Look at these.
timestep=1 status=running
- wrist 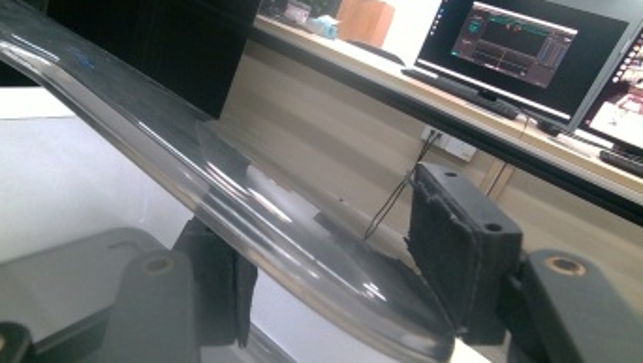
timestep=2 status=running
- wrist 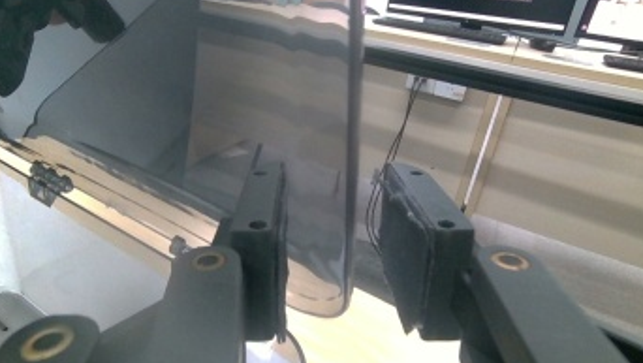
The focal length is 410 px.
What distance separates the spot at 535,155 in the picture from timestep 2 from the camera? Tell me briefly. Looks like 1.18 m.
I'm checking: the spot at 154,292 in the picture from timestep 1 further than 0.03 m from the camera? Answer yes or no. yes
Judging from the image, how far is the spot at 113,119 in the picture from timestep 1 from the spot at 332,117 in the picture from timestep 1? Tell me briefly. They're about 1.45 m apart.
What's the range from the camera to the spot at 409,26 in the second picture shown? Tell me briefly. Around 1.39 m.
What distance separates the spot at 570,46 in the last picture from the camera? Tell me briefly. Looks like 1.30 m.
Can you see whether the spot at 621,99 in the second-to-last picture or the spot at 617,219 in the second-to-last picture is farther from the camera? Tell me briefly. I think the spot at 621,99 in the second-to-last picture.
